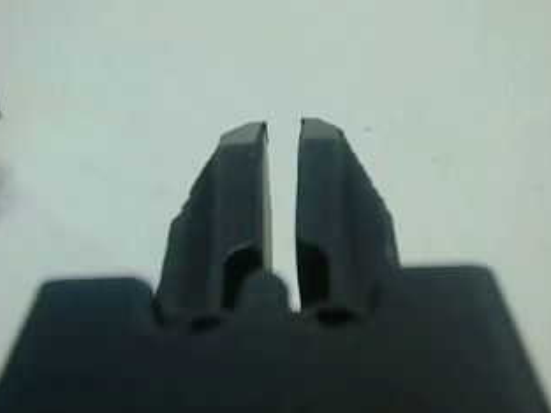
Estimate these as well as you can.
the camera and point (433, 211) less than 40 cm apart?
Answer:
yes
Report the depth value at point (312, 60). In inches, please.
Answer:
11.0 in
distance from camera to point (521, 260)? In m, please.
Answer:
0.236 m
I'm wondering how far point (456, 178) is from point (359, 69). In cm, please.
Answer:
8.3 cm
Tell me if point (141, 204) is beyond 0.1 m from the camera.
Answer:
yes
